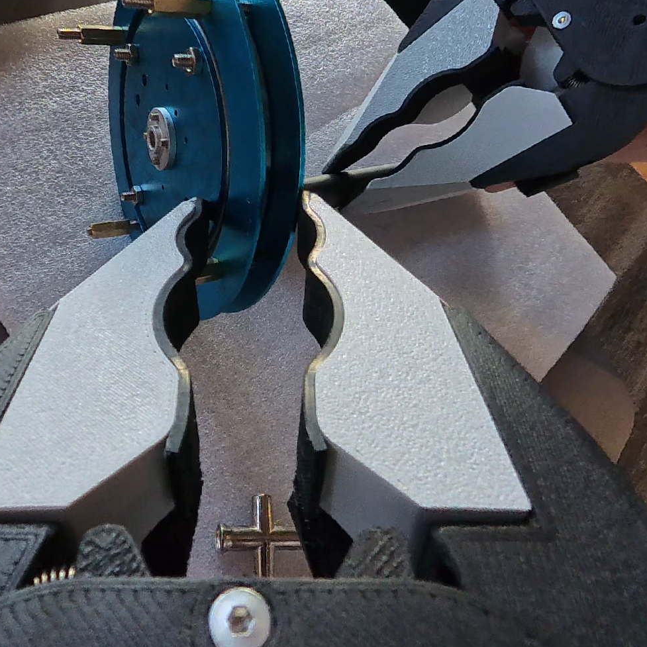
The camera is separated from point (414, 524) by 6.9 centimeters.
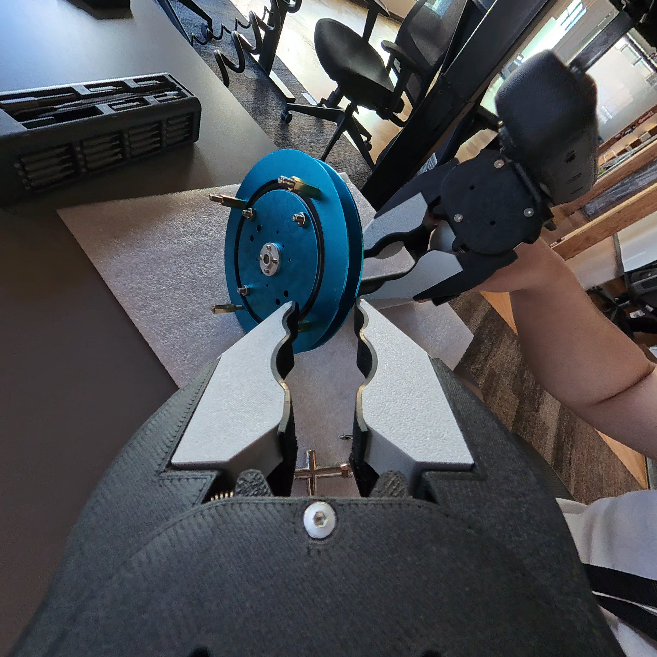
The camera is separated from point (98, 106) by 18.9 centimeters.
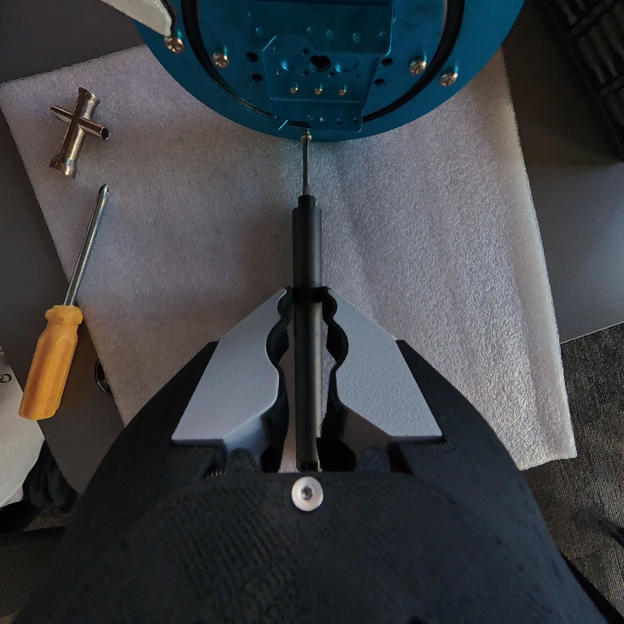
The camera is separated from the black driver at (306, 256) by 14.1 centimeters.
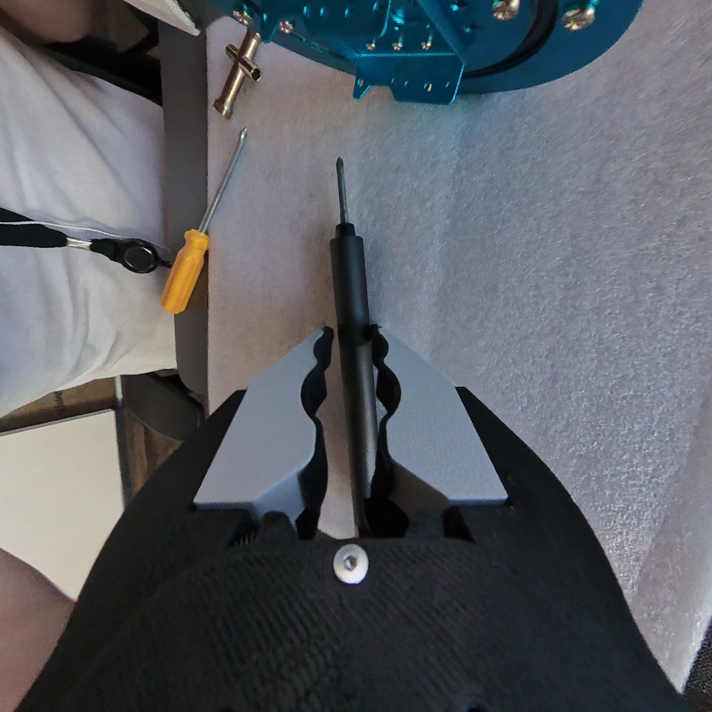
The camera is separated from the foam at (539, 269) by 11.7 centimeters.
